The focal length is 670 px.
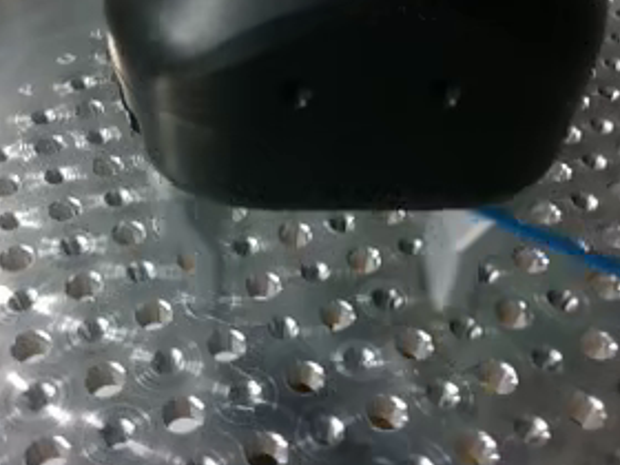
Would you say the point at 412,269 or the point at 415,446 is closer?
the point at 415,446

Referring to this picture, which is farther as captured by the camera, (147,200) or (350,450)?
(147,200)

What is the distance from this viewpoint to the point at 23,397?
5.69 inches

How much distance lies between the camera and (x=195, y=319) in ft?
0.531

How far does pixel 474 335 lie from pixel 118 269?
0.091 metres

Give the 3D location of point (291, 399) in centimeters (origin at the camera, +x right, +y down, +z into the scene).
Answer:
(-0.4, 3.7, 14.9)

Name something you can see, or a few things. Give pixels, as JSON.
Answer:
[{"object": "cable", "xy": [618, 271]}]

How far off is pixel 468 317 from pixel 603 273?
42 mm

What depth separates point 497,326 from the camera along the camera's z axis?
16.8 cm

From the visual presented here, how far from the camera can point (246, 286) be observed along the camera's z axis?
0.557 ft

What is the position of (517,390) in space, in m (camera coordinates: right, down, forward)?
(0.047, 0.036, 0.156)

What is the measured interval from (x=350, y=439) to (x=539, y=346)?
53 millimetres

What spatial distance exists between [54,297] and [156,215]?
0.118 feet

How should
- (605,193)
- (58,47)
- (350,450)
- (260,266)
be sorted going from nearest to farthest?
(350,450) → (260,266) → (605,193) → (58,47)

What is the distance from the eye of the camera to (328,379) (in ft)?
0.505

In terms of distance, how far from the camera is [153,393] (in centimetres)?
14.8

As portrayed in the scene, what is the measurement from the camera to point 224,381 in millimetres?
151

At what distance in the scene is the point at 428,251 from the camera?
183 millimetres
